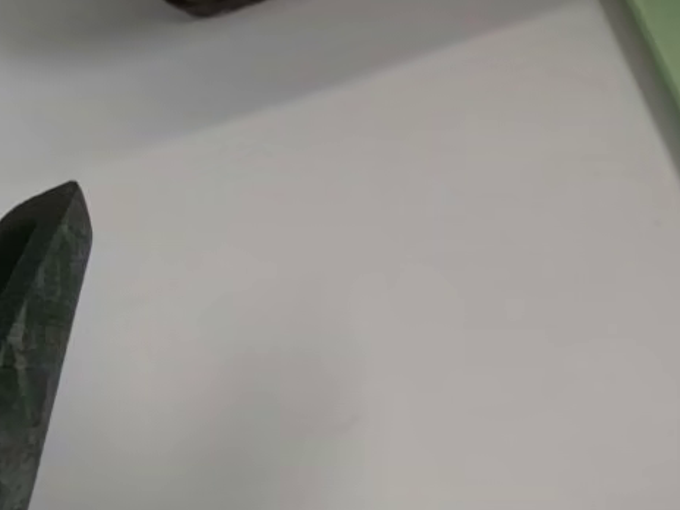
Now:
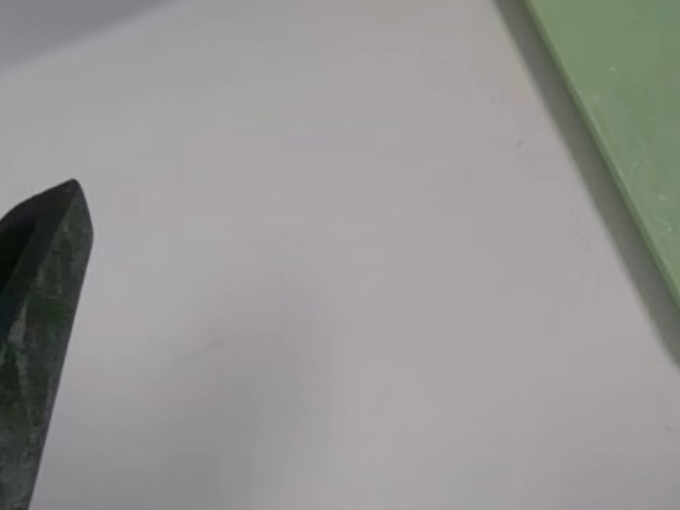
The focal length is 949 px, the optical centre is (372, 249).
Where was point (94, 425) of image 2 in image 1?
[232, 485]
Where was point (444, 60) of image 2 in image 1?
[597, 159]
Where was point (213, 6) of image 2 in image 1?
[374, 92]
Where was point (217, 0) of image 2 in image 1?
[379, 87]
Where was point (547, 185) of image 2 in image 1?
out of view
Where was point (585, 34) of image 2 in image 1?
out of view
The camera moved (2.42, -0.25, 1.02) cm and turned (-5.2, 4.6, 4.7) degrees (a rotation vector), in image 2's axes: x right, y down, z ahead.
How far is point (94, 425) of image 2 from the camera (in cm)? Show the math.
In image 1: (232, 485)
Lens distortion: small
Corrected for the turn = (232, 485) rotated by (5.2, -4.6, -4.7) degrees = (173, 412)
Shift in x = 173 - 94 = 79 px
Pixels from centre = 173 - 372 = -199 px
Depth = (focal length * move right - pixels from centre * move ahead) / shift = (949 * 2.42 - (-199) * 1.02) / 79 = (2296.58 - (-202.98)) / 79 = 2499.56 / 79 = 31.6 cm
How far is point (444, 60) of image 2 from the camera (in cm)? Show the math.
In image 1: (597, 159)
Lens distortion: small
Corrected for the turn = (597, 159) rotated by (5.2, -4.6, -4.7) degrees = (509, 58)
Shift in x = 509 - 444 = 65 px
Pixels from centre = 509 - 372 = 137 px
Depth = (focal length * move right - pixels from centre * move ahead) / shift = (949 * 2.42 - 137 * 1.02) / 65 = (2296.58 - 139.74) / 65 = 2156.84 / 65 = 33.2 cm
